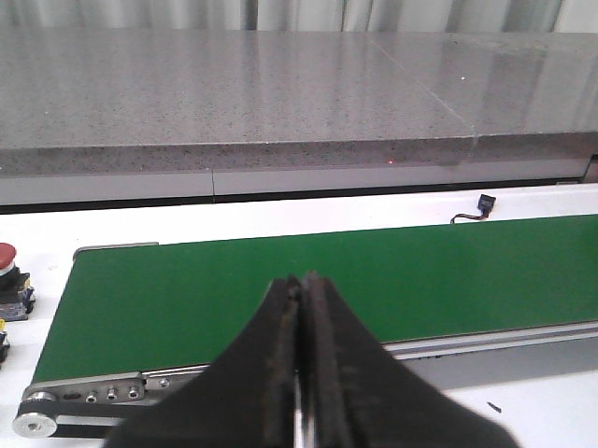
The photo places the point at 168,212 at a depth of 0.627 m.
Relative to the camera, the point at 81,166 sits at a depth of 0.591 m.
Along the camera's viewing axis, the point at 192,361 is 0.348 m out.
The Euclidean distance from the point at 125,294 to the point at 571,119 measures 0.688 m.
The point at 31,17 is at a depth of 1.067 m.
The distance from the camera to the point at 478,125 comes out to 0.686 m.
The z-distance from the camera to the point at 125,294 is 0.403 m.
The distance from the camera to the point at 571,119 comes out to 0.718 m.
